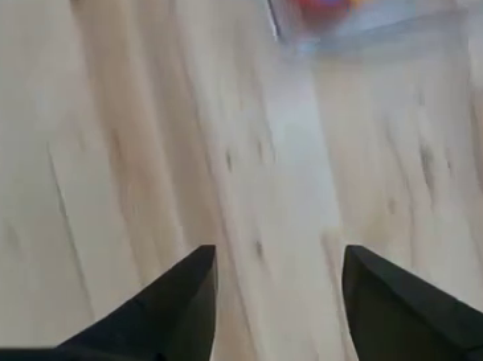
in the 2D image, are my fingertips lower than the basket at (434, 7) Yes.
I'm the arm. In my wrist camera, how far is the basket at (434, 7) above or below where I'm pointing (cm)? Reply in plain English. Looks like 7.8 centimeters up.
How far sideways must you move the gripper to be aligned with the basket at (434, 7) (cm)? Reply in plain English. Close to 14.3 centimeters right.
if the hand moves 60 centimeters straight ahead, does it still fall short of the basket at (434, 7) No.
